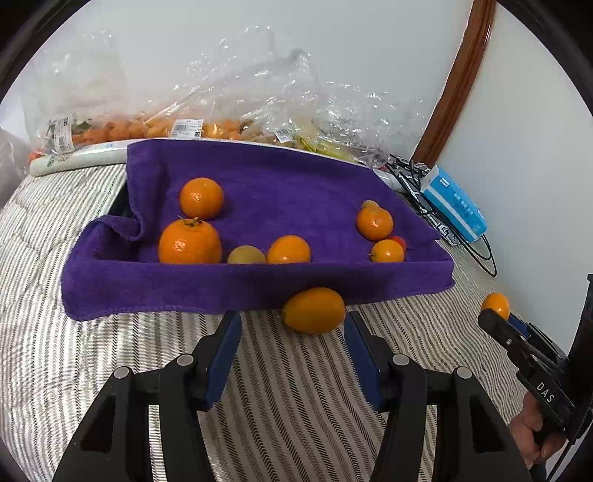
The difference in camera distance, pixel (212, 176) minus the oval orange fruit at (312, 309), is 106 mm.
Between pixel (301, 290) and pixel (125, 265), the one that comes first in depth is pixel (125, 265).
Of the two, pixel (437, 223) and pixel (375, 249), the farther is pixel (437, 223).
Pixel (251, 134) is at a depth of 320 mm.
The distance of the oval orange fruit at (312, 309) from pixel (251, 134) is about 298 mm.
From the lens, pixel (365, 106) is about 361 mm away.
